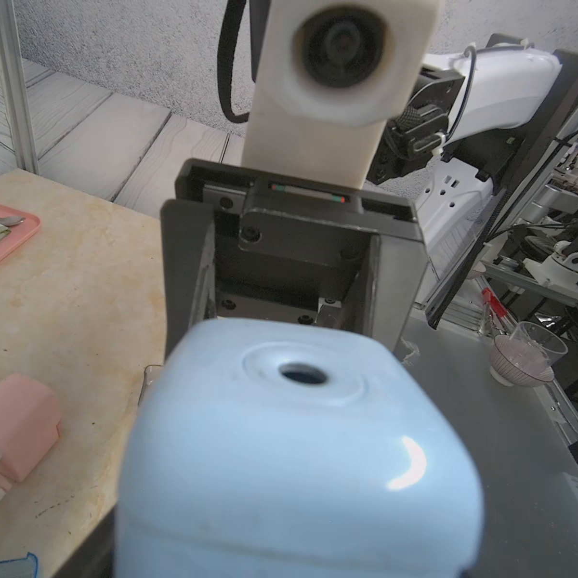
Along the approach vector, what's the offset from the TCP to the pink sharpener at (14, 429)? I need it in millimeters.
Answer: 147 millimeters
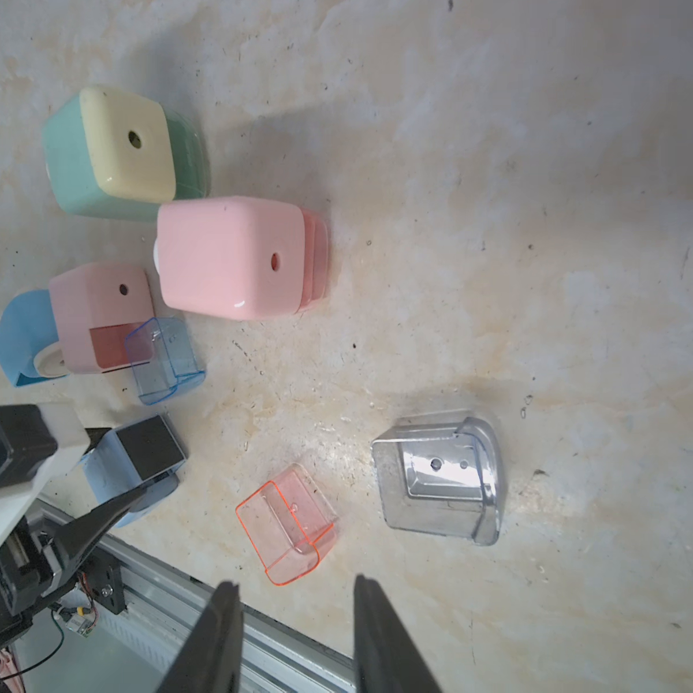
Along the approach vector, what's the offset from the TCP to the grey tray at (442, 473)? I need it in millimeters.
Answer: 114 millimeters
